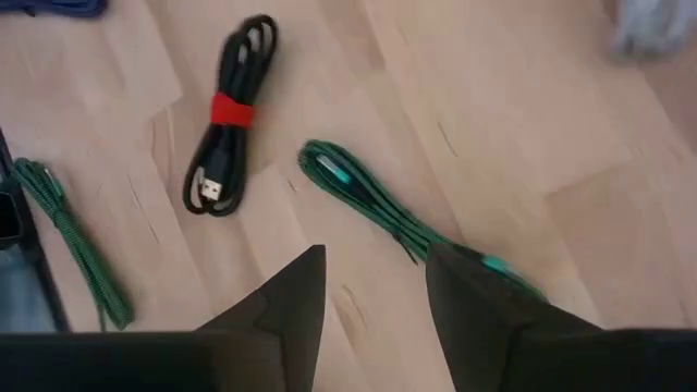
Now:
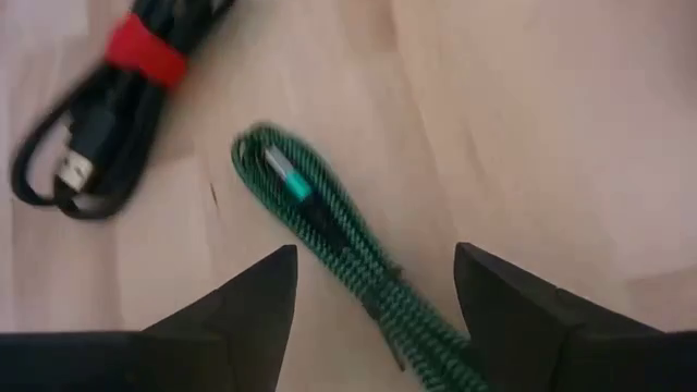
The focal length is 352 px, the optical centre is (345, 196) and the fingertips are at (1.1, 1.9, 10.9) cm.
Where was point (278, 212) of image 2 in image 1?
[333, 192]
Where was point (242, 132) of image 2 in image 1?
[301, 148]
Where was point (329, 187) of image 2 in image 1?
[361, 173]
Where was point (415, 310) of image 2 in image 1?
[422, 233]
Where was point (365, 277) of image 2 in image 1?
[390, 220]
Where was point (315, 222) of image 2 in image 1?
[356, 194]
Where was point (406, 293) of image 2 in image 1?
[415, 224]
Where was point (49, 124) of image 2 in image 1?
[195, 169]
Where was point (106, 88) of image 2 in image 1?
[217, 140]
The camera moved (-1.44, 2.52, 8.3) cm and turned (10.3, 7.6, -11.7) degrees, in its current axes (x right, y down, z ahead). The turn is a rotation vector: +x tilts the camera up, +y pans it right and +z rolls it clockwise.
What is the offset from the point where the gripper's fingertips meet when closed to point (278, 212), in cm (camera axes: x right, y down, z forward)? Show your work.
Same point in image 1: (333, 192)
Lens distortion: small
Without the rotation = (333, 192) rotated by (-10.3, -7.6, 11.7) degrees = (280, 249)
Parallax in y = 249 - 212 = 37 px
Pixels from centre = 249 - 196 = 53 px
Depth = (focal length × move down - pixels from centre × move ahead) / parallax = (352 × 2.52 - 53 × 8.3) / 37 = (887.04 - 439.9) / 37 = 447.14 / 37 = 12.1 cm
Right of the camera = (x - centre x) × depth / focal length = (278 - 345) × 12.1 / 352 = -2.3 cm
Down from the camera = (y - centre y) × depth / focal length = (212 - 196) × 12.1 / 352 = 0.5 cm
Offset = (right, down, depth) - fingertips = (-2.3, 0.5, 12.1) - (1.1, 1.9, 10.9) = (-3.4, -1.4, 1.2) cm
Between the fingers? no
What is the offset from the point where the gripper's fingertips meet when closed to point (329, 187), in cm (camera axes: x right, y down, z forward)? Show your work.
Same point in image 1: (361, 173)
Lens distortion: small
Without the rotation = (361, 173) rotated by (-10.3, -7.6, 11.7) degrees = (312, 235)
Parallax in y = 235 - 187 = 48 px
Pixels from centre = 235 - 196 = 39 px
Depth = (focal length × move down - pixels from centre × move ahead) / parallax = (352 × 2.52 - 39 × 8.3) / 48 = (887.04 - 323.7) / 48 = 563.34 / 48 = 11.7 cm
Right of the camera = (x - centre x) × depth / focal length = (329 - 345) × 11.7 / 352 = -0.5 cm
Down from the camera = (y - centre y) × depth / focal length = (187 - 196) × 11.7 / 352 = -0.3 cm
Offset = (right, down, depth) - fingertips = (-0.5, -0.3, 11.7) - (1.1, 1.9, 10.9) = (-1.6, -2.2, 0.8) cm
Between the fingers? maybe
